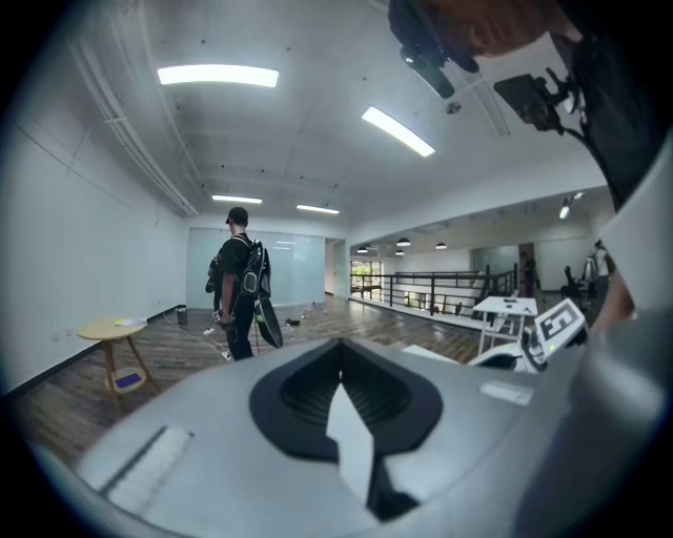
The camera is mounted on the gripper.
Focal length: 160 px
Not the pixel distance, the real one: how far is the spot at pixel (406,312) from the spot at pixel (192,252) in feet?
18.2
Does this frame include the backpack?
Yes
